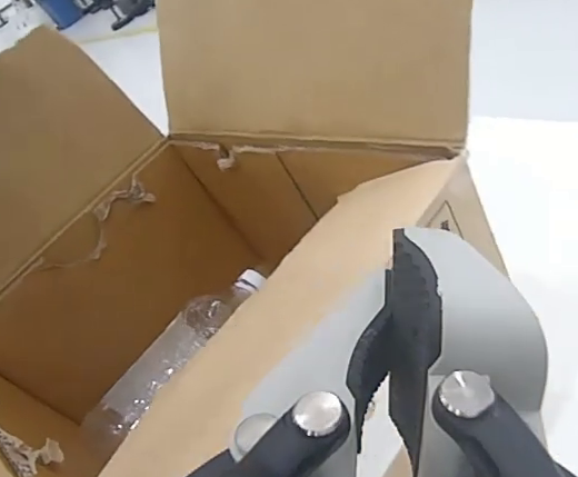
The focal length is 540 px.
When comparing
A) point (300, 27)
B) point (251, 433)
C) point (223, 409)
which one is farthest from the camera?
point (300, 27)

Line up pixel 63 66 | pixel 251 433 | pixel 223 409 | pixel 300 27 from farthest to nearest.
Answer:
pixel 63 66
pixel 300 27
pixel 223 409
pixel 251 433

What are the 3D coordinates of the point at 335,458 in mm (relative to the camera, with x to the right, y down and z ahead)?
(6, 35, 82)

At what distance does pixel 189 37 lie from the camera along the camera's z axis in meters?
0.427

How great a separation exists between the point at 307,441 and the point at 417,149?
0.215 meters

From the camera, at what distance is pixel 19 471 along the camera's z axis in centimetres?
27.1

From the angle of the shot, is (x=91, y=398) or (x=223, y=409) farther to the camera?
(x=91, y=398)

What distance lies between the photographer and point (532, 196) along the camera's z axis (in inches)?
17.25

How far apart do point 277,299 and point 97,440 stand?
0.225 metres

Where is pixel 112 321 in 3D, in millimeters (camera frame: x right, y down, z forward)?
(-149, 74, 478)

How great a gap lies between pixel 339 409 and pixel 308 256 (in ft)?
0.714

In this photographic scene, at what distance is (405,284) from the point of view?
4.44 inches

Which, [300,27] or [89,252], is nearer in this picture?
[300,27]

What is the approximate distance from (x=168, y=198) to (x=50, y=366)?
16.3cm

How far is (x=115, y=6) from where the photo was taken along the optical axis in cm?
544.5

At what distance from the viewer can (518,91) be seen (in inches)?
65.61

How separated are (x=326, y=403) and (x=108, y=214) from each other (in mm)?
415

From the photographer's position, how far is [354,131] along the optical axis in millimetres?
306

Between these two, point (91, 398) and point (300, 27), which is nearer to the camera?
point (300, 27)

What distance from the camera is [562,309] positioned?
344 millimetres

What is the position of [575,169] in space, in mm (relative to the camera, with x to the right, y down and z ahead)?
(243, -60, 434)

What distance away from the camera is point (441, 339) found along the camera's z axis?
9.3cm

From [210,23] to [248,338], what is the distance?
0.780ft
